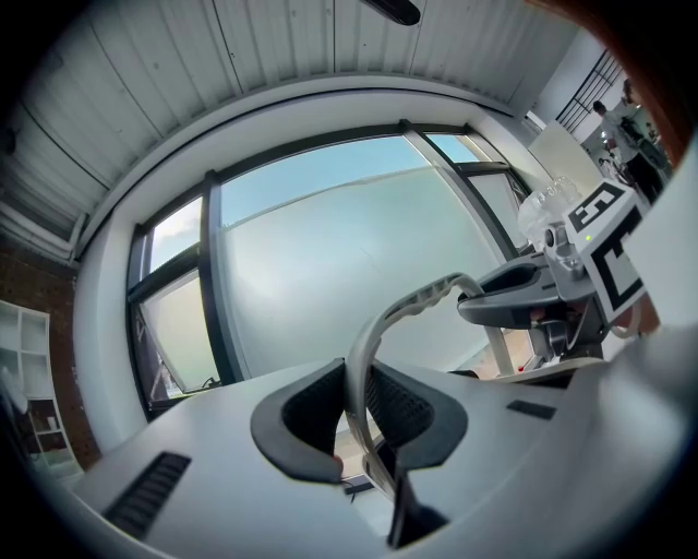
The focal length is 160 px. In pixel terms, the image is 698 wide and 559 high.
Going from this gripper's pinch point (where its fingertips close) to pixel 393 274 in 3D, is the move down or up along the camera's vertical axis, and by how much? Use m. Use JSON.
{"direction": "up", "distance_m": 0.067}

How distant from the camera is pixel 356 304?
766 millimetres

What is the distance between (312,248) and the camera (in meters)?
0.837

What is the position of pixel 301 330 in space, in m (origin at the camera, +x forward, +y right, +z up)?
(0.725, -0.228, -0.245)

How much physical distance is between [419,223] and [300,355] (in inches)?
37.38

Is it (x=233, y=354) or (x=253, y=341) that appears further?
(x=253, y=341)

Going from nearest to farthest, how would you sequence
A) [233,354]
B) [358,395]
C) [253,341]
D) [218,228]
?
[358,395] → [233,354] → [253,341] → [218,228]

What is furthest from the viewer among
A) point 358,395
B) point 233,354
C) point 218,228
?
point 218,228

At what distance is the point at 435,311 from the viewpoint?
76.5cm

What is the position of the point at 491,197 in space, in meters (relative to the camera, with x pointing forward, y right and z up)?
(0.957, 1.071, 0.613)

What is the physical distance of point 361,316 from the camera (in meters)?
0.751

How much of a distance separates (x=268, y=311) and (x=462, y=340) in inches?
39.06

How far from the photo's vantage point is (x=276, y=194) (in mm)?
944

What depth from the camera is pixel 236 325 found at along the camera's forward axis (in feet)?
2.352

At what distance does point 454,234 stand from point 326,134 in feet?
3.994

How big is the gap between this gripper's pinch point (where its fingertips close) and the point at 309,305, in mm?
684

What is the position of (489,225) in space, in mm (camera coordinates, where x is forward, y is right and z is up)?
(854, 892, 335)

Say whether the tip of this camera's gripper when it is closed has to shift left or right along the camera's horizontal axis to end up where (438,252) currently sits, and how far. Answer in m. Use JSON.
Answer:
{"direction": "right", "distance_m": 0.487}

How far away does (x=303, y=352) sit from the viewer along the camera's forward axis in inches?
27.49

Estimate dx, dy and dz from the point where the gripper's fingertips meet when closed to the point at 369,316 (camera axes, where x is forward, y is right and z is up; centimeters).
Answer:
(64.2, 7.7, -12.7)

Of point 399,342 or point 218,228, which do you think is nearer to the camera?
point 399,342

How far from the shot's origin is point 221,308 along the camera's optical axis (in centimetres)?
67.2

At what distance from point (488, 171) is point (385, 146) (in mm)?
909

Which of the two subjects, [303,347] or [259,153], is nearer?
[303,347]

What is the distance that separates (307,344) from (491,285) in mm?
724

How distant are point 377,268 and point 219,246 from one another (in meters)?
0.909

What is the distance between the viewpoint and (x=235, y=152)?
0.878m
